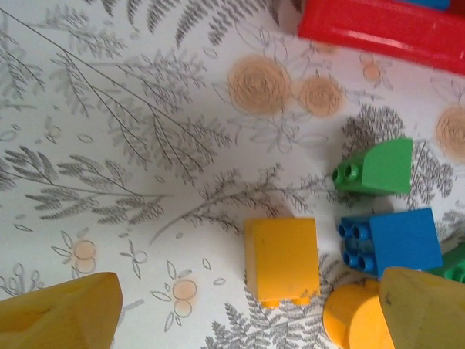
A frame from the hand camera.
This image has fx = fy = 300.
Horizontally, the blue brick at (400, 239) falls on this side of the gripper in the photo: right
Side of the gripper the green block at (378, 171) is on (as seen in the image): right
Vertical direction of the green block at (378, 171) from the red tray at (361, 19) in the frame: down
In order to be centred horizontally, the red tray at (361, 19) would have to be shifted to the left.
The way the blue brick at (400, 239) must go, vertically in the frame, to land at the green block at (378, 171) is up.
